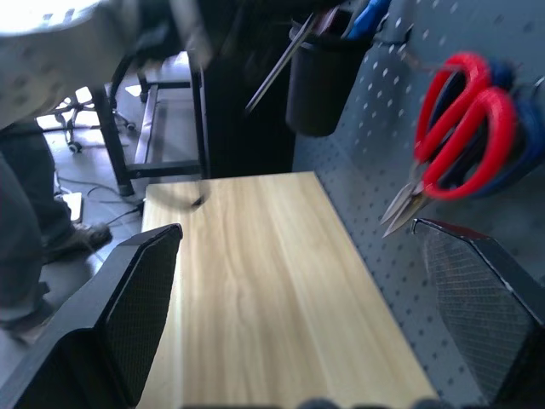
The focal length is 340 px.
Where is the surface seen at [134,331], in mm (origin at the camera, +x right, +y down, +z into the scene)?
(-29, 27, 71)

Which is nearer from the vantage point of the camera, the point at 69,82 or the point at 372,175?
the point at 69,82

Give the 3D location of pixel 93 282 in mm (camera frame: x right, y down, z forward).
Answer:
(-37, 16, 69)

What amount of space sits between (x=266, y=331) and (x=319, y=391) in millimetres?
80

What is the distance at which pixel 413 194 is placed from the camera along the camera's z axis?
27.6 centimetres

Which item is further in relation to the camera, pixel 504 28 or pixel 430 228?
pixel 504 28

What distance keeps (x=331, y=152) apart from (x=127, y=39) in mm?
382

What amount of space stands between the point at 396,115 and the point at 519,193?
0.514 feet

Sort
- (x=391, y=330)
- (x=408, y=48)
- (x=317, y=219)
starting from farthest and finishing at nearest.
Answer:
(x=317, y=219) > (x=391, y=330) > (x=408, y=48)

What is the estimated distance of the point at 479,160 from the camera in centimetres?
20.8

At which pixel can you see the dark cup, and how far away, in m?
[328, 80], 0.329 m

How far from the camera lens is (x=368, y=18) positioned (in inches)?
11.39

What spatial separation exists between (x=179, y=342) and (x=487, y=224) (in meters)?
0.300

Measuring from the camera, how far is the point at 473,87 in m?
0.193

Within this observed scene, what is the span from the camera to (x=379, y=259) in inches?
15.81

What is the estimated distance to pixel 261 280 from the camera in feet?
1.351

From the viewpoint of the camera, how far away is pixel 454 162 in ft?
0.712

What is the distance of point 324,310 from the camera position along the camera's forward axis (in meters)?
0.383
